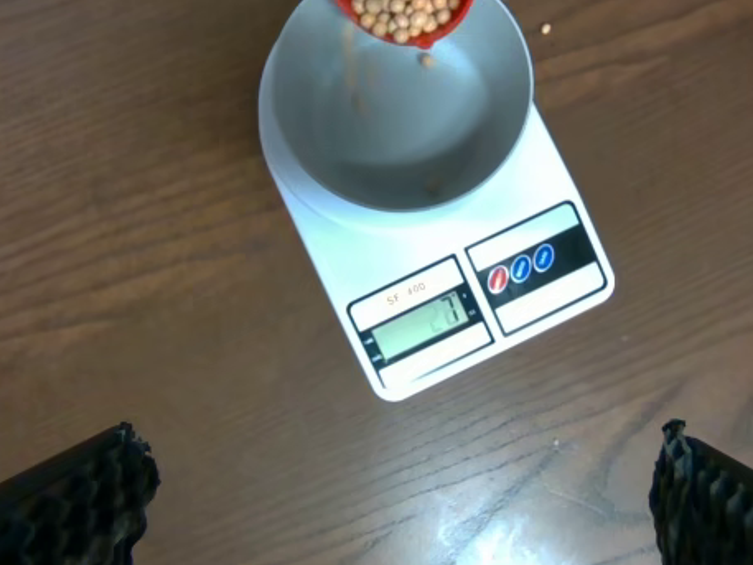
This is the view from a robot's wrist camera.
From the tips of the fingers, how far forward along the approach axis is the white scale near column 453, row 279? 19.8cm
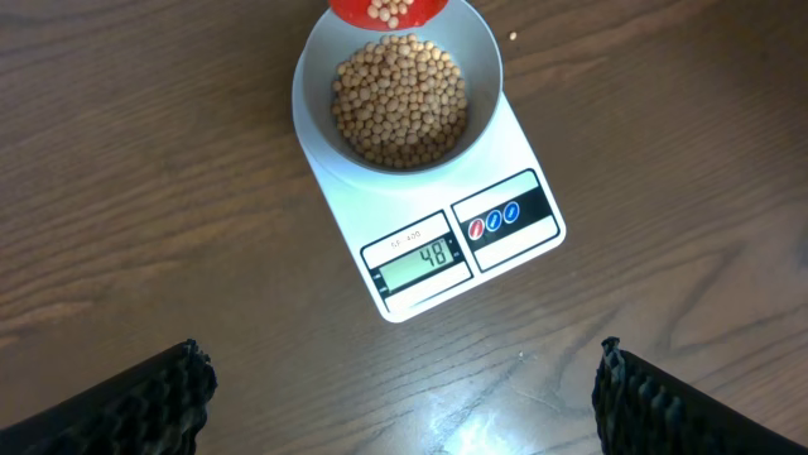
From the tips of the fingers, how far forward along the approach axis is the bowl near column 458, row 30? 22.1cm
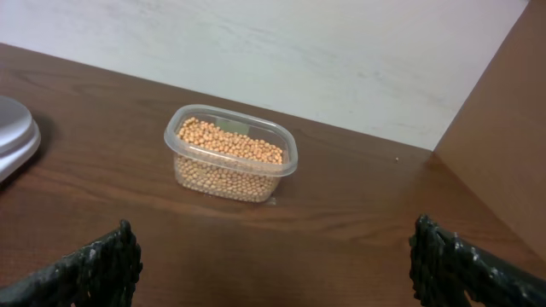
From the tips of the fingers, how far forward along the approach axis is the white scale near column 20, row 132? 19.8cm
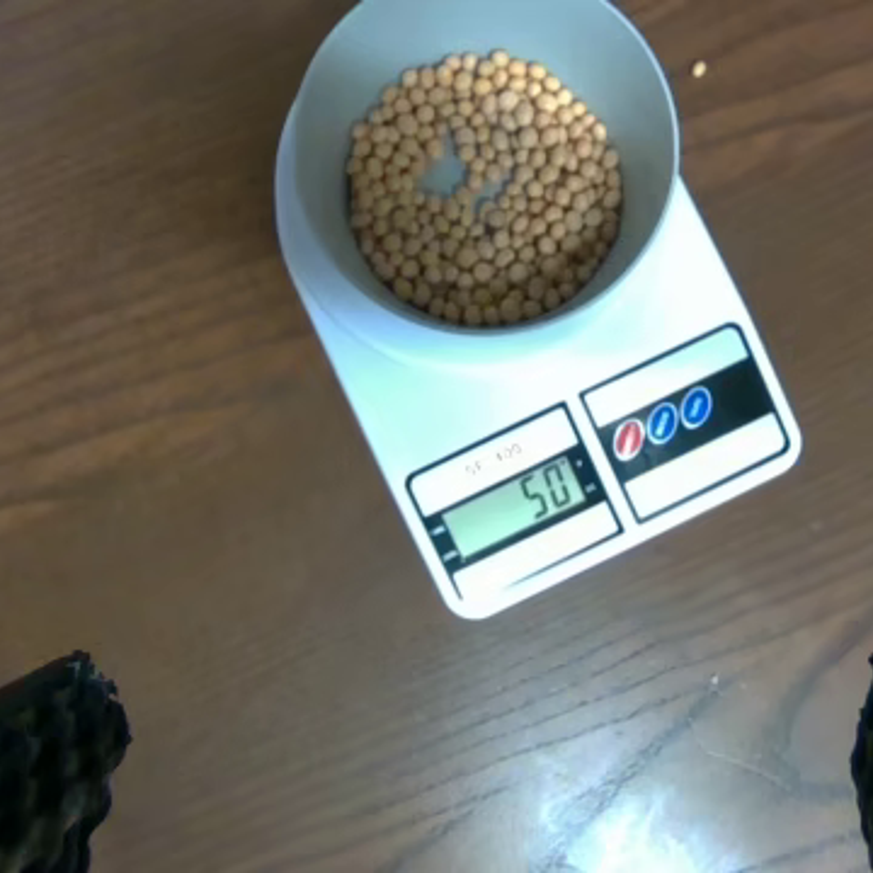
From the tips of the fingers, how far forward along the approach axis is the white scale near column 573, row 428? 19.8cm
